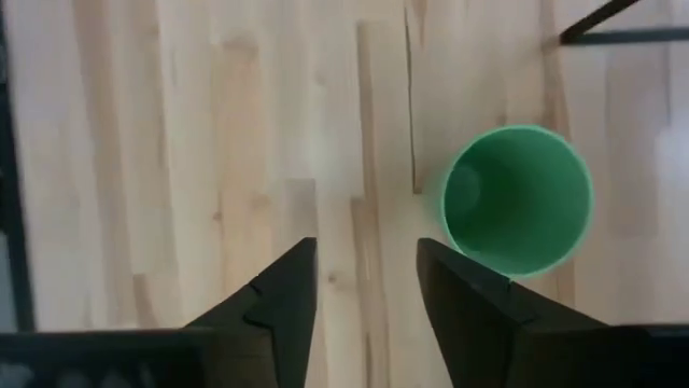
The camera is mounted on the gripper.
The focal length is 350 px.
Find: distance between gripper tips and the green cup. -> 20.4 cm
